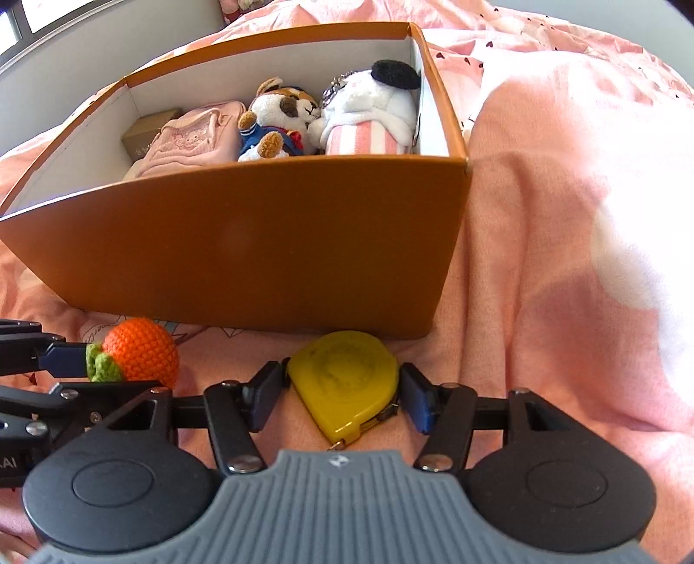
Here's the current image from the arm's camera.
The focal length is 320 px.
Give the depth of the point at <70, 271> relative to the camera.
153 millimeters

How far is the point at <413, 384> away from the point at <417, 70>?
223 millimeters

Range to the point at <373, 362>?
137 millimeters

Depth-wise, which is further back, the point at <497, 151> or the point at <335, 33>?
the point at <335, 33>

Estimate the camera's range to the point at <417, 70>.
201 millimeters

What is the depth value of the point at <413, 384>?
115 millimeters

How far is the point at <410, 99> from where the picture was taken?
195 millimeters

